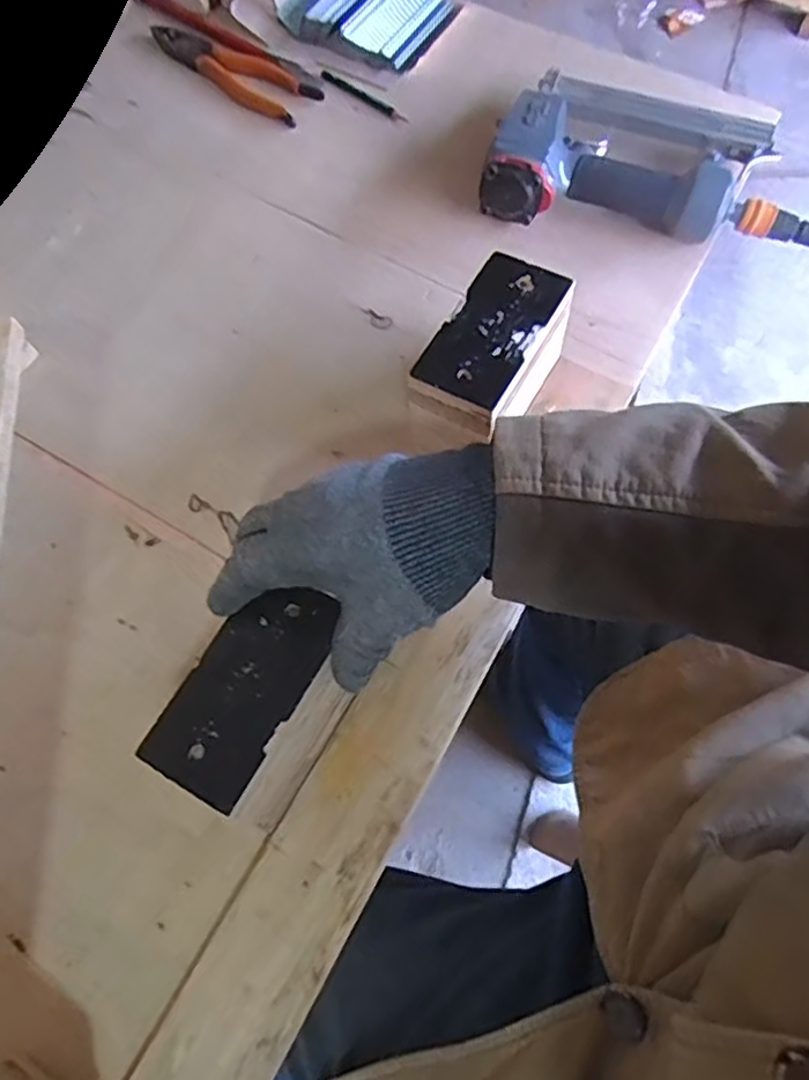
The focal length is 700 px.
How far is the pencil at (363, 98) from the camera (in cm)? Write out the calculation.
Opposite edges: (320, 72), (406, 121)
Real size across the view ~ 9.2 cm
Apparent size = sqrt((406 - 320)**2 + (121 - 72)**2) = 99 px
Distance from the camera = focal length * real size / apparent size = 700 * 9.2 / 99 = 65.1 cm
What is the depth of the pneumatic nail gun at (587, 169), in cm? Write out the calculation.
Opposite edges: (492, 140), (733, 197)
Real size across the view ~ 21.2 cm
Apparent size = sqrt((733 - 492)**2 + (197 - 140)**2) = 248 px
Distance from the camera = focal length * real size / apparent size = 700 * 21.2 / 248 = 59.8 cm
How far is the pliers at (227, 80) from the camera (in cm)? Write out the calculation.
Opposite edges: (155, 26), (296, 95)
Real size across the view ~ 14.9 cm
Apparent size = sqrt((296 - 155)**2 + (95 - 26)**2) = 157 px
Distance from the camera = focal length * real size / apparent size = 700 * 14.9 / 157 = 66.4 cm
